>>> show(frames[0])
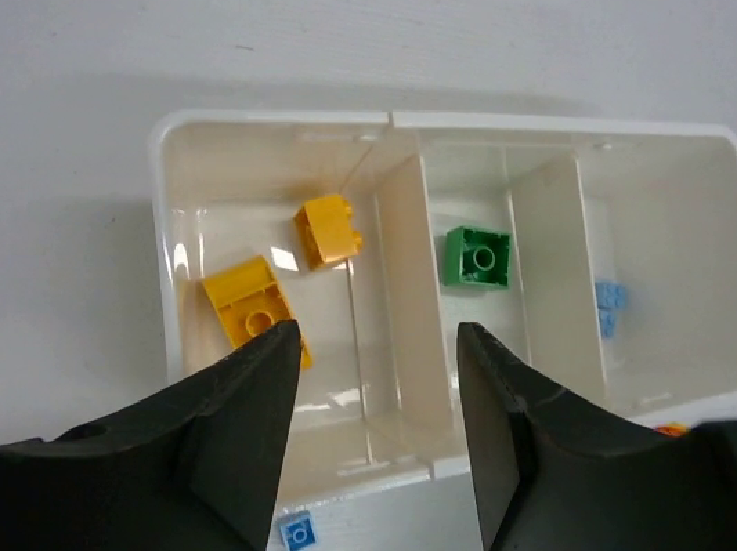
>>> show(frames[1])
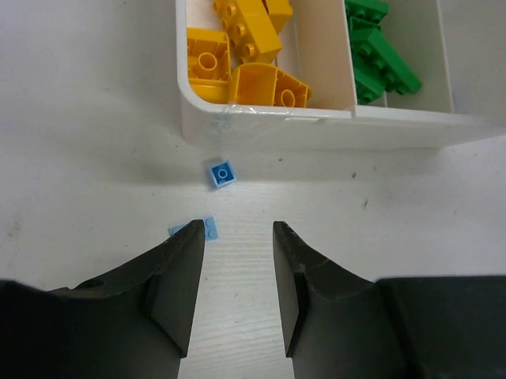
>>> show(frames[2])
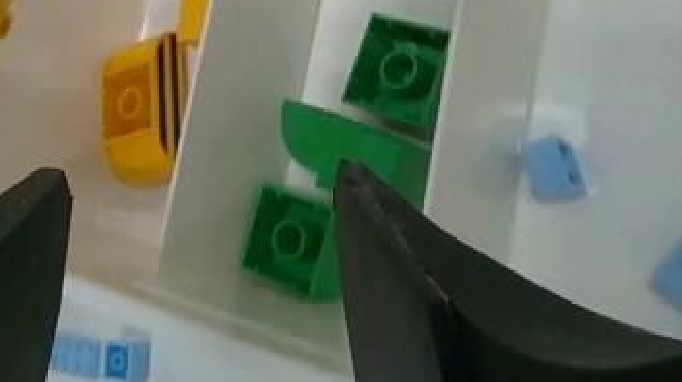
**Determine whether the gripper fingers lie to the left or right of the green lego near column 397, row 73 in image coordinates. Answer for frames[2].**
Left.

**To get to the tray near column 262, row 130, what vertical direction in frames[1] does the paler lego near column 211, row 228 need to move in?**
Up.

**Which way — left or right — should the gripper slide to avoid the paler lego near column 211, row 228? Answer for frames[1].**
Right.

